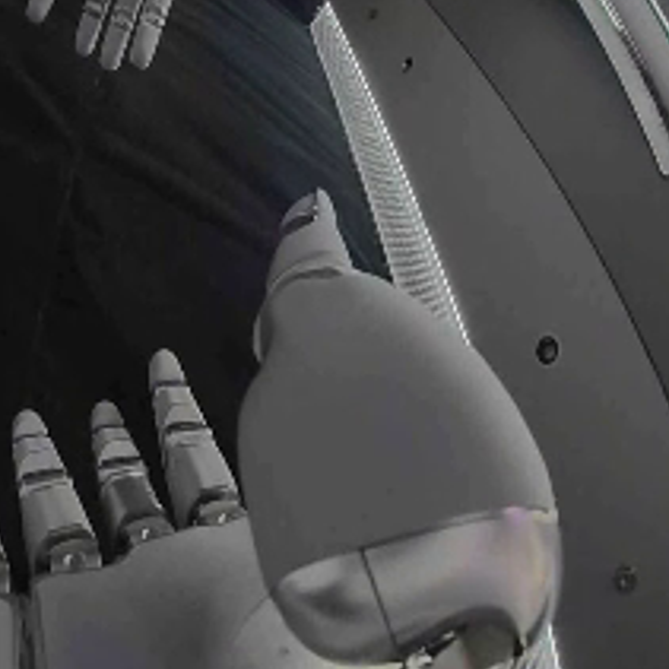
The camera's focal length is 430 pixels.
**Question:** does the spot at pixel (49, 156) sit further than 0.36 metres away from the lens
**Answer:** Yep

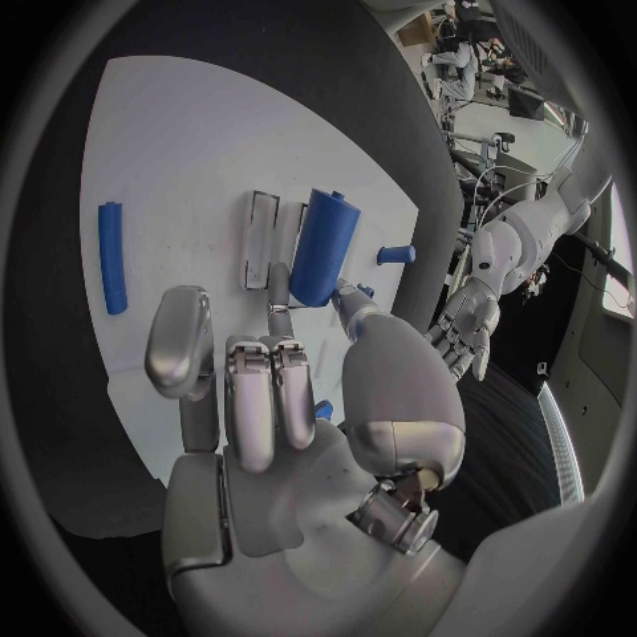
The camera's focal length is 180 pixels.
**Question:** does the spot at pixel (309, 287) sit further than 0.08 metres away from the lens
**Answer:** Yep

